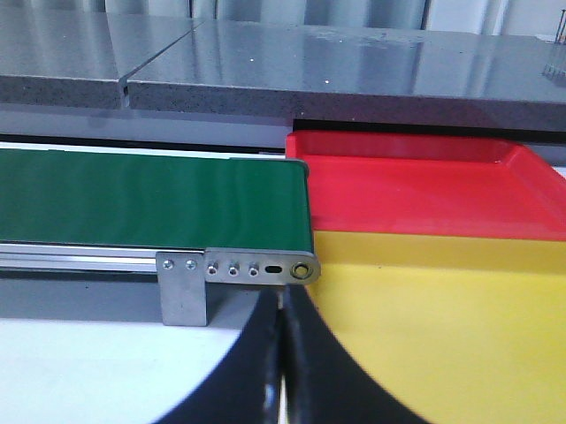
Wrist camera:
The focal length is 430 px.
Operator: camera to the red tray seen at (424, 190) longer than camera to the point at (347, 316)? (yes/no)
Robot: yes
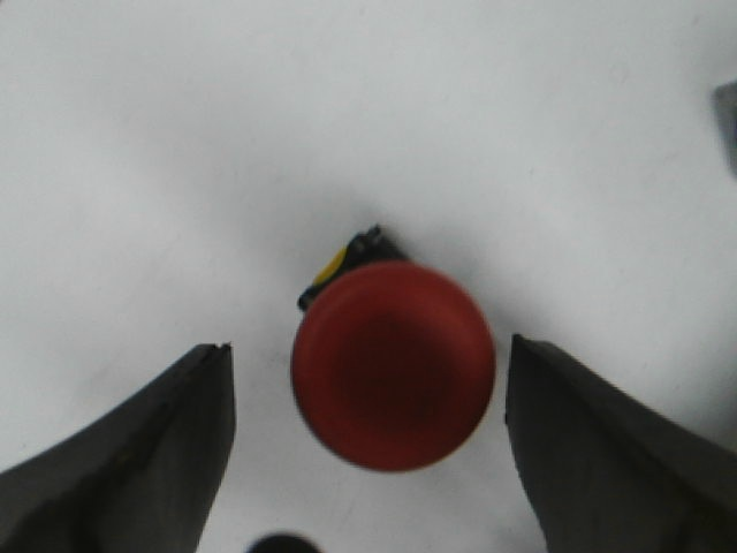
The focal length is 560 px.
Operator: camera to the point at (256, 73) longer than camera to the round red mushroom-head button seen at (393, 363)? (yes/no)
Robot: yes
